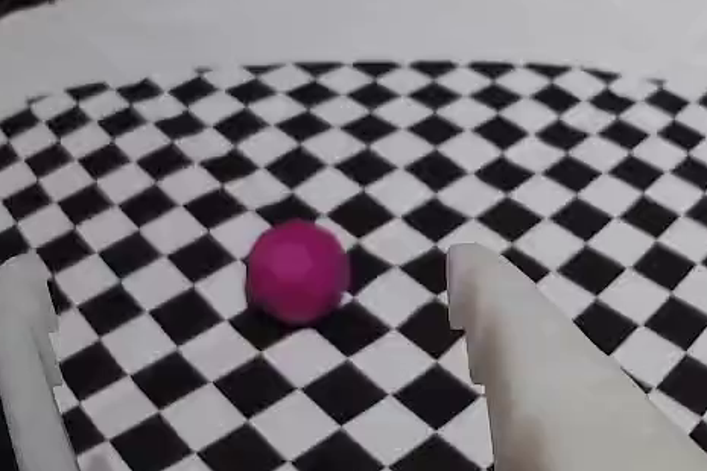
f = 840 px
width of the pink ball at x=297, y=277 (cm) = 3.2
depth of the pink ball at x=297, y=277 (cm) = 25.7
